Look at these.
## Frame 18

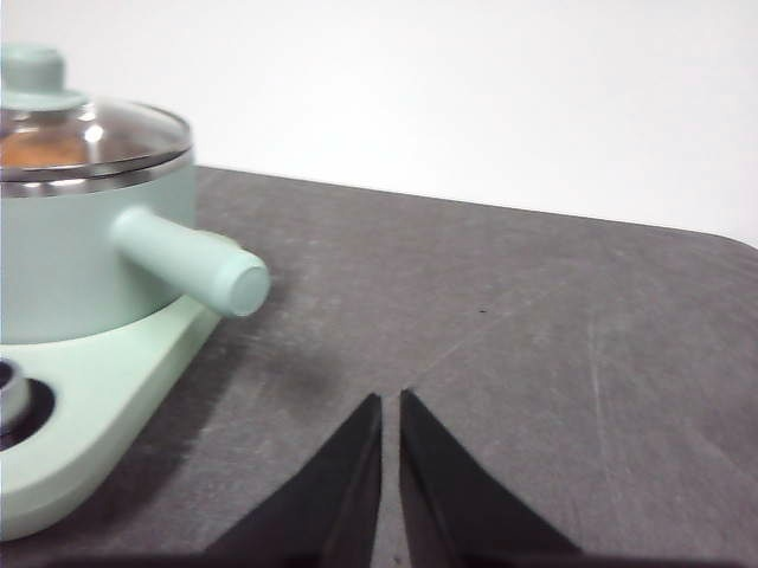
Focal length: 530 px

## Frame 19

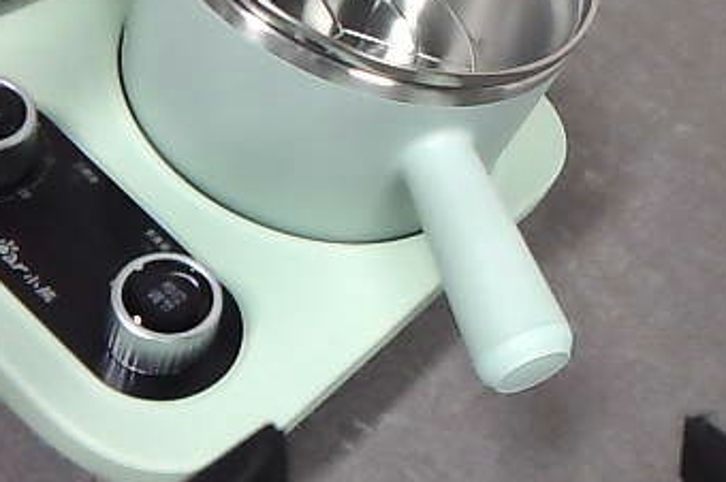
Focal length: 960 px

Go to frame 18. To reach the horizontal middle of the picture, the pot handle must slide right.
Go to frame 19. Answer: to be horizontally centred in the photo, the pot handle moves left.
